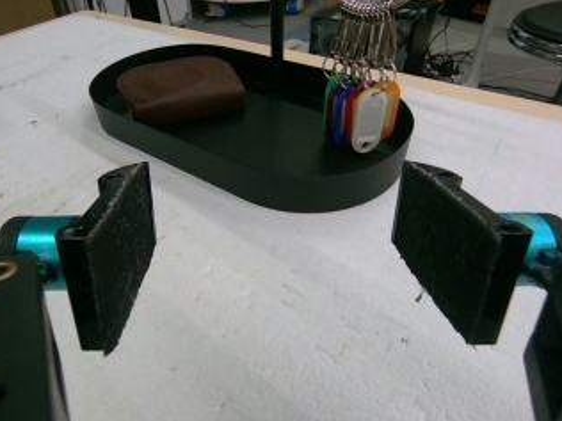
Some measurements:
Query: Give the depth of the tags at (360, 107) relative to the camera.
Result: 26.7 cm
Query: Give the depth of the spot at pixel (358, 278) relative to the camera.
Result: 21.6 cm
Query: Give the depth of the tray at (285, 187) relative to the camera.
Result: 24.2 cm
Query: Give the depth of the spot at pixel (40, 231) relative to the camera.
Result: 7.8 cm
